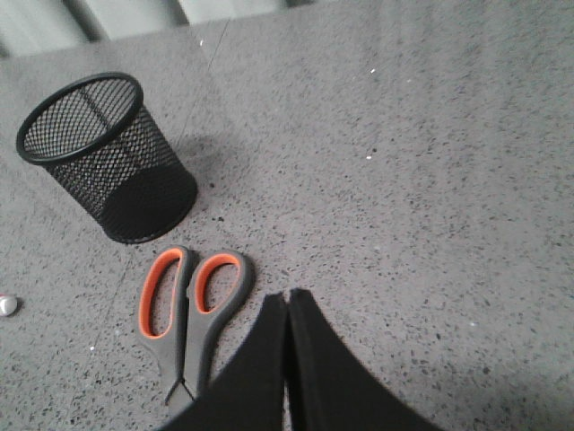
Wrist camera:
Query: What depth does the camera see the point at (x=108, y=339) at?
(A) 29 centimeters
(B) 58 centimeters
(C) 118 centimeters
Result: A
Query: Tell me the distance from the camera to the point at (x=128, y=230).
(A) 20 centimeters
(B) 33 centimeters
(C) 53 centimeters
Result: B
Query: Which is farther out, the point at (x=479, y=78) or the point at (x=378, y=309)?
(A) the point at (x=378, y=309)
(B) the point at (x=479, y=78)
Result: B
Query: Depth to the point at (x=198, y=222), please.
(A) 147 centimeters
(B) 34 centimeters
(C) 70 centimeters
Result: B
Query: What distance is the point at (x=117, y=88) from the camera at?
(A) 11 centimeters
(B) 23 centimeters
(C) 32 centimeters
(D) 16 centimeters
Result: C
